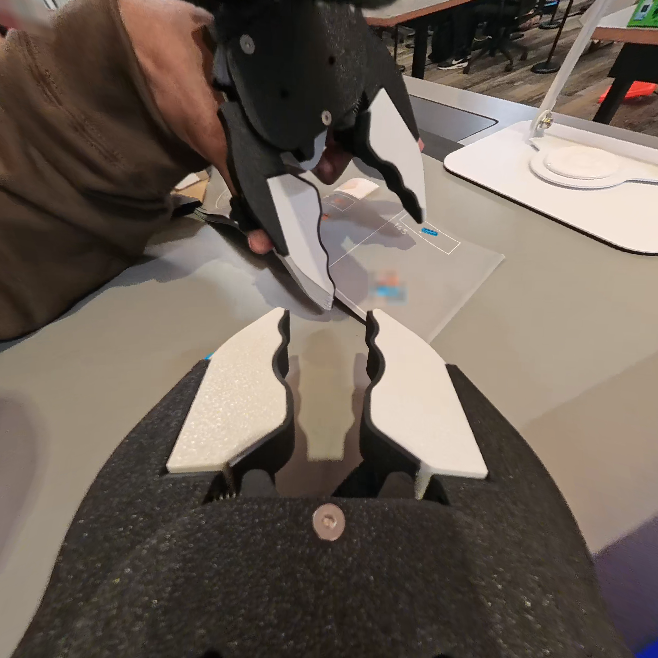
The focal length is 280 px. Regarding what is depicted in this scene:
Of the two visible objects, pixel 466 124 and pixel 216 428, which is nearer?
pixel 216 428

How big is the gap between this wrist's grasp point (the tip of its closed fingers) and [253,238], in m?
0.07

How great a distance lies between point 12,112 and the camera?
6.80 inches

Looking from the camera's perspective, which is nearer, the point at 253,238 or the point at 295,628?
the point at 295,628

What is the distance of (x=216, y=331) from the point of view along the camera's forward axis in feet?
0.73

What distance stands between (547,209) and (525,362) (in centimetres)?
16.9

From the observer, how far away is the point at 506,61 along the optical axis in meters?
2.97

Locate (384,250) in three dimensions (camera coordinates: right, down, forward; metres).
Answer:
(0.048, -0.069, 0.241)

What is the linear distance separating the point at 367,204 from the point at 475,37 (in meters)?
4.55

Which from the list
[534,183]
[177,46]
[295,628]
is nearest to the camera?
[295,628]

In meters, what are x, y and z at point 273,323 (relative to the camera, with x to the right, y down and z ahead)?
(-0.023, -0.002, 0.114)

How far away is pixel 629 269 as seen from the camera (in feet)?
0.69

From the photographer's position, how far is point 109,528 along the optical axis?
5.1cm

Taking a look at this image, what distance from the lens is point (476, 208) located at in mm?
274

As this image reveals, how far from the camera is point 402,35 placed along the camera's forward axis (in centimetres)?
402.9

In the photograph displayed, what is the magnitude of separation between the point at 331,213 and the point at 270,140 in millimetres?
151

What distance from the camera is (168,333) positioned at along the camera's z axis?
0.23 meters

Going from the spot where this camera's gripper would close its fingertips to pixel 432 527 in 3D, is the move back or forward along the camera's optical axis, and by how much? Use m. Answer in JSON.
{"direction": "back", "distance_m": 0.095}

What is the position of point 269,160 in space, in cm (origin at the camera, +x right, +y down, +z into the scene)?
(-3.0, -8.4, 13.8)

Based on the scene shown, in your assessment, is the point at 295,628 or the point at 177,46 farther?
the point at 177,46

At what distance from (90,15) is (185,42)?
5.2 cm

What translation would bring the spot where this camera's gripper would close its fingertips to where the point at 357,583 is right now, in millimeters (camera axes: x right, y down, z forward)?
(5, 48, -102)

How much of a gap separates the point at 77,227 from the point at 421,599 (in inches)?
11.99

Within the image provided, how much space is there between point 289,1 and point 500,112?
41.0cm

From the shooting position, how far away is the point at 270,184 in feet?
0.47

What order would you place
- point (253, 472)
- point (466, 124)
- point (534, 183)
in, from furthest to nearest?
point (466, 124) > point (534, 183) > point (253, 472)

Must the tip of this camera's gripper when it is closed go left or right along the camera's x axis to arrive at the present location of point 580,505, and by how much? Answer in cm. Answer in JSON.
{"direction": "right", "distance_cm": 12.2}
